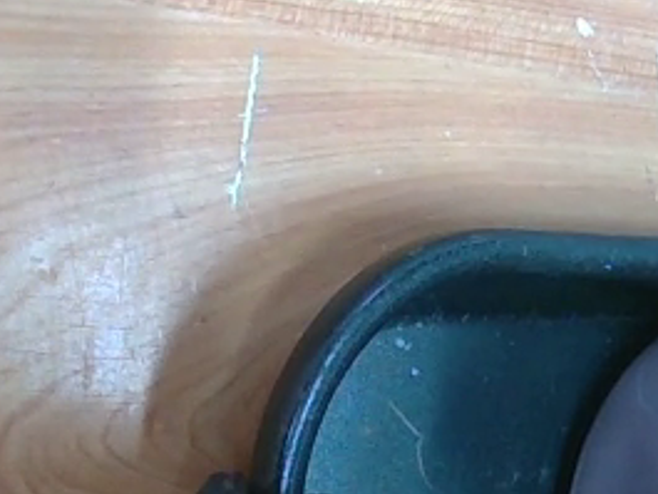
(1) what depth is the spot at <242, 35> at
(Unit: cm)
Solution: 14.7 cm
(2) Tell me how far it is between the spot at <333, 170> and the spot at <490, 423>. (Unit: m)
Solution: 0.055 m
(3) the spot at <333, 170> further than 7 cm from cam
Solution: Yes
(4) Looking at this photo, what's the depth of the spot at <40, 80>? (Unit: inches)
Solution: 5.2 in
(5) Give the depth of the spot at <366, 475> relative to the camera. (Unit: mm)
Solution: 160 mm
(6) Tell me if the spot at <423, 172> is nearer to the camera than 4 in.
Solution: No
